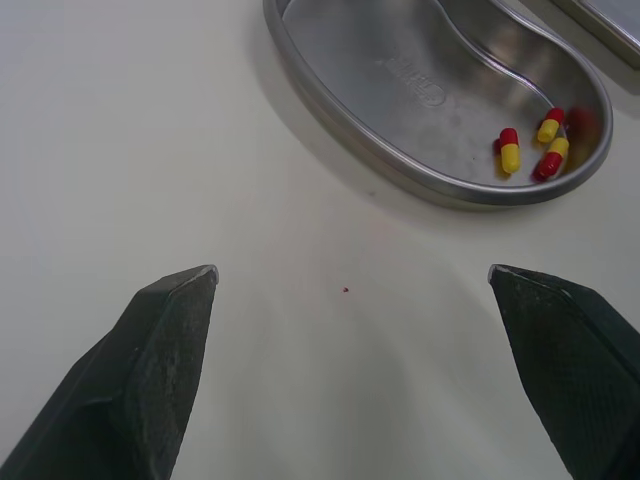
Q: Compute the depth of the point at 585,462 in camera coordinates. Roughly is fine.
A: 7cm
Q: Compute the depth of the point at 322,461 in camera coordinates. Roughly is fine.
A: 12cm
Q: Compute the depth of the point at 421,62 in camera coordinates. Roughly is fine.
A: 19cm
